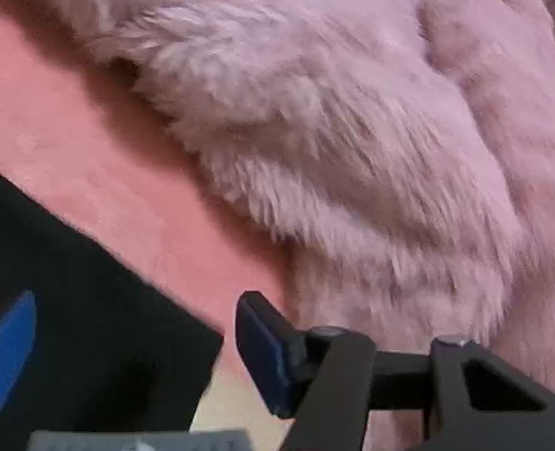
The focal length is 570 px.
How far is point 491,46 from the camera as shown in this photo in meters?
0.535

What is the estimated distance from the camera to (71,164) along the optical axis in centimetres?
24.8

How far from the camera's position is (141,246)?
10.31 inches

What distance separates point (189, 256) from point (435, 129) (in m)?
0.143

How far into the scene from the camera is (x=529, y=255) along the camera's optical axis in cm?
30.7

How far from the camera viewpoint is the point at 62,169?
0.244 metres

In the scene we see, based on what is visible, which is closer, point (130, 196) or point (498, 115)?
point (130, 196)

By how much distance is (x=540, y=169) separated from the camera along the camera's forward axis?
0.362 metres

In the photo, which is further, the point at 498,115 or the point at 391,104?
the point at 498,115

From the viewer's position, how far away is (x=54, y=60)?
0.255m

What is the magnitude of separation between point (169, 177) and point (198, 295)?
0.197 feet

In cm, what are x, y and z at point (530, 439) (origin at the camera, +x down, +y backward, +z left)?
(2.8, -6.7, -3.4)

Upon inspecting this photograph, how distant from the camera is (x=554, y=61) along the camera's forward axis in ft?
2.860

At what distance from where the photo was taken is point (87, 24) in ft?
0.798

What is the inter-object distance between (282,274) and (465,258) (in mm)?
100

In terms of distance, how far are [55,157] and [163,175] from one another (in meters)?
0.058

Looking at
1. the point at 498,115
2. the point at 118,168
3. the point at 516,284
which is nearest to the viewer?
the point at 118,168

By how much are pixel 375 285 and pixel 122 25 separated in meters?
0.181

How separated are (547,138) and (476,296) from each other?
0.171 metres

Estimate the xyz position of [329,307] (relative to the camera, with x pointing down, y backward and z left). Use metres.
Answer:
(0.043, -0.305, -0.028)

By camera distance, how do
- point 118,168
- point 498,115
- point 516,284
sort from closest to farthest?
point 118,168
point 516,284
point 498,115

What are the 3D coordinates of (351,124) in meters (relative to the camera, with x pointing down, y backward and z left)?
(-0.047, -0.275, -0.037)

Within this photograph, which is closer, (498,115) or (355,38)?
(355,38)
